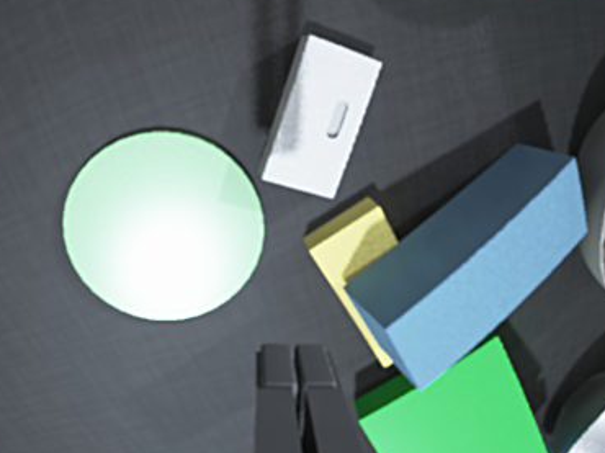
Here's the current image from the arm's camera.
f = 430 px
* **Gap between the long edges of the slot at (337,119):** 0.6 cm
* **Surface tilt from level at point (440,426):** 28 degrees
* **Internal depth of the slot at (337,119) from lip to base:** 0.3 cm
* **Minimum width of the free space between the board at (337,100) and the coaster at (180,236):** 0.6 cm
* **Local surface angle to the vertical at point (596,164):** 18 degrees
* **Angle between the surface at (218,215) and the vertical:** 90 degrees
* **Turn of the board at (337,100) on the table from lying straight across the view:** 70 degrees
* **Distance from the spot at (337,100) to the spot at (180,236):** 9.2 cm
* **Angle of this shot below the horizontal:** 64 degrees
